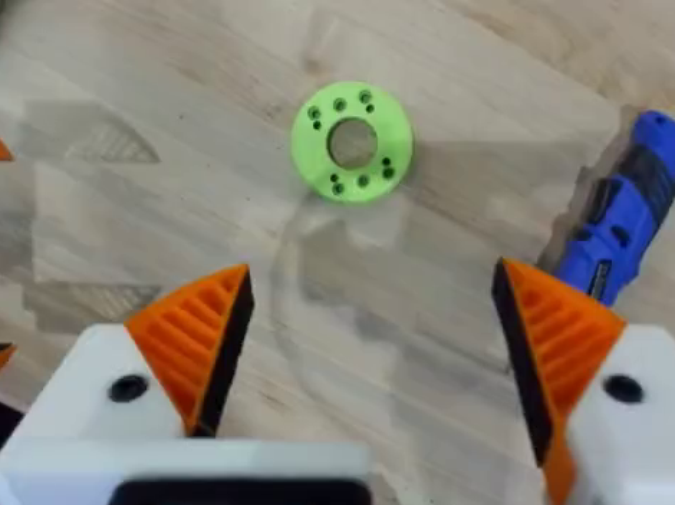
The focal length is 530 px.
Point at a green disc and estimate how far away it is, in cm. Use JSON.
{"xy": [345, 101], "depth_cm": 37.9}
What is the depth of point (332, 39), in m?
0.39
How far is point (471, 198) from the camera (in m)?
0.41
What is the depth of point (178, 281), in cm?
42.2
